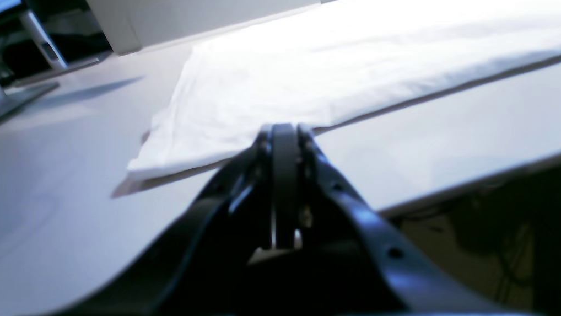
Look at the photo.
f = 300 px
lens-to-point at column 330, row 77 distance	30 centimeters
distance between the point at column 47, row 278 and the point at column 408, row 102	28 centimeters
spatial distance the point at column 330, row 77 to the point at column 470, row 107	14 centimeters
